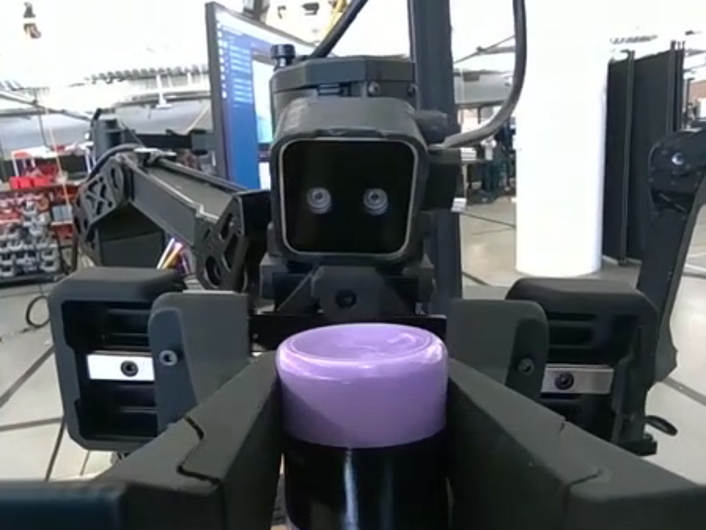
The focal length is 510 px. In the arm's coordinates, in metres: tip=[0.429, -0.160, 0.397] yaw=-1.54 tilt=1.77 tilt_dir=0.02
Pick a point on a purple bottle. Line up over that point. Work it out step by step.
Purple bottle: at (362, 371)
Where the gripper would land: (359, 376)
Offset right in the image: about -0.001 m
Offset up in the image: about -0.021 m
Image right, in the arm's axes = (cos(yaw), sin(yaw)) = (cos(-1.54), sin(-1.54)) = (0.031, -1.000)
Image up, in the arm's axes = (-sin(yaw), cos(yaw)) = (1.000, 0.031)
Move = offset right * image right + offset up * image up = -0.001 * (0.031, -1.000) + (-0.021) * (1.000, 0.031) = (-0.021, 0.000) m
Goal = tip + move = (0.429, -0.160) + (-0.021, 0.000) = (0.408, -0.160) m
Distance to move = sqrt((-0.021)^2 + 0.000^2) = 0.021 m
Lined up before the move (within 0.02 m)? 0.021 >= 0.02, so no
